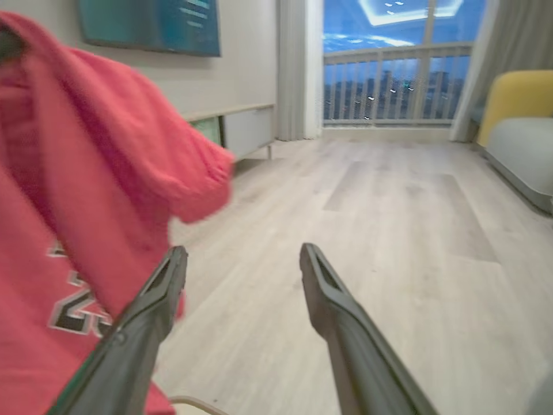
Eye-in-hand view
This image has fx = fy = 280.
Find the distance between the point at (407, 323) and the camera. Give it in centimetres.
88.0
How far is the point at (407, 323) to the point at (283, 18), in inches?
137.4
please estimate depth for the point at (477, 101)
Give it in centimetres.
324.3
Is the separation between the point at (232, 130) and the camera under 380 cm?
yes
